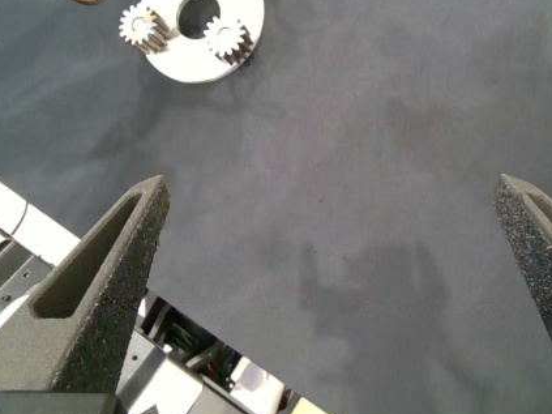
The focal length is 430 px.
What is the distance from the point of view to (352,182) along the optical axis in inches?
15.54

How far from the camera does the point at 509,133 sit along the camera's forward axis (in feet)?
1.189

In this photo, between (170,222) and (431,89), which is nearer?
(431,89)

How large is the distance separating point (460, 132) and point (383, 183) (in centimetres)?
8.1

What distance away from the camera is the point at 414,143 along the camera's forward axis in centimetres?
38.2

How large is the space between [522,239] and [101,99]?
457mm

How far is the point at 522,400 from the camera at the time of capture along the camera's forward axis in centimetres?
35.0

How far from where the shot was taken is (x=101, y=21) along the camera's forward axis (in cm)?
47.2

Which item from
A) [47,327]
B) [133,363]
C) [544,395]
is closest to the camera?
[47,327]

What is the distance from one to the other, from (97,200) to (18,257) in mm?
162

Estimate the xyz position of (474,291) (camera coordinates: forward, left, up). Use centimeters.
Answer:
(36.4, -17.4, -7.4)

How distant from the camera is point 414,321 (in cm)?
37.5

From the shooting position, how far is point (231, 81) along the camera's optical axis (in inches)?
16.92

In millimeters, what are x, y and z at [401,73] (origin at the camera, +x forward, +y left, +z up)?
(388, -116, 123)

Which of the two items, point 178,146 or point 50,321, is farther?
point 178,146

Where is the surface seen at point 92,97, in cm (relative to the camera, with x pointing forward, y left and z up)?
(47.0, 20.1, 12.0)

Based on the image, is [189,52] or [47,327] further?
[189,52]

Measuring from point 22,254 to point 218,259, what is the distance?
10.93 inches

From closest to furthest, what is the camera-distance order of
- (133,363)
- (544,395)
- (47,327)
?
(47,327) → (544,395) → (133,363)

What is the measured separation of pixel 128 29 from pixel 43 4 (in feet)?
0.473

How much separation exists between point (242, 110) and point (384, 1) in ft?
0.557

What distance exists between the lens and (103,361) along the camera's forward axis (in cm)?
8.6

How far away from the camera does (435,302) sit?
0.372 meters
